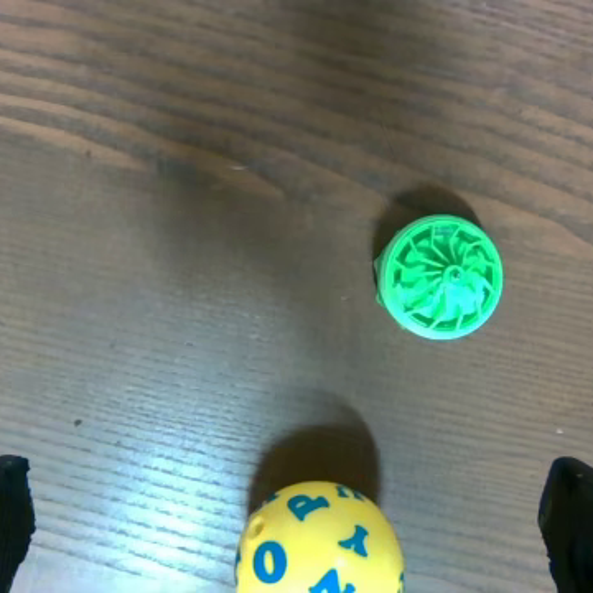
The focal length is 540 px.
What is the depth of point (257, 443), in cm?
24.4
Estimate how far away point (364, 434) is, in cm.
24.7
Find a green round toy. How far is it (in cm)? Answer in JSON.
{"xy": [437, 266], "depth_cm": 22.1}
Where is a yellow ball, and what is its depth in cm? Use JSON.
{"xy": [317, 544], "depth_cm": 18.8}
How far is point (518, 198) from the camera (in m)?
0.25
